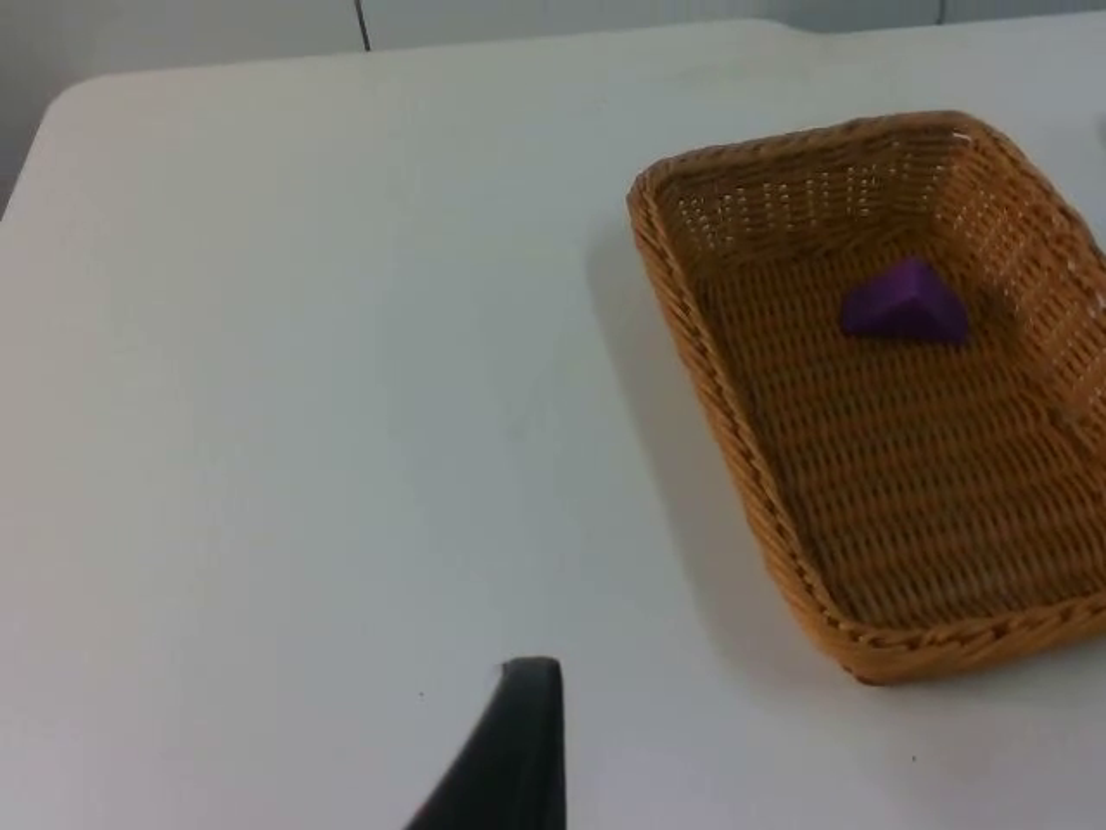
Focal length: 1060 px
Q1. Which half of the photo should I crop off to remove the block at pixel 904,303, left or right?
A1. Right.

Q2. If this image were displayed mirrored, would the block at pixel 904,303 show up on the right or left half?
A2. Left.

